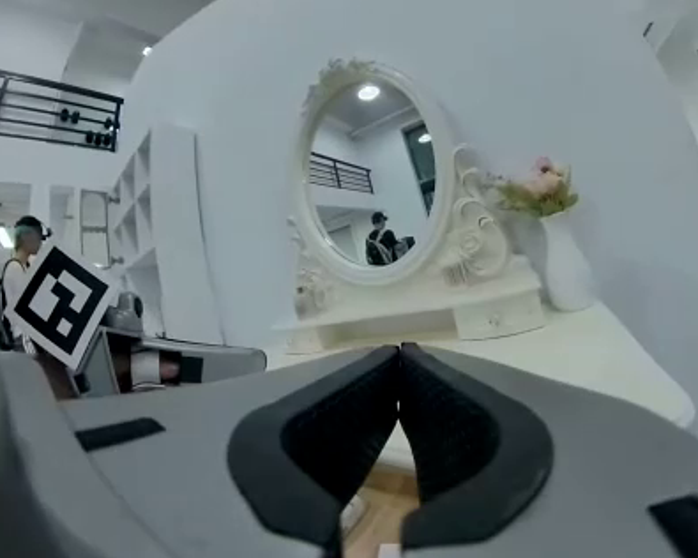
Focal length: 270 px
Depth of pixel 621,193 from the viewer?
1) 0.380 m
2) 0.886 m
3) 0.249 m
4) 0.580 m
1) 0.380 m

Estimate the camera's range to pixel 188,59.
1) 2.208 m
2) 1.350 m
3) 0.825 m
2) 1.350 m

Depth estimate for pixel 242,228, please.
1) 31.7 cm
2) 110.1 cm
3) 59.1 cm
2) 110.1 cm

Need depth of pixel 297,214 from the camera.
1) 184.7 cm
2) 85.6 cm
2) 85.6 cm

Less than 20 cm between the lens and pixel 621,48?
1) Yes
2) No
2) No

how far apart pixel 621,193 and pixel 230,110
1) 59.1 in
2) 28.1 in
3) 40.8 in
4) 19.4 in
1) 59.1 in

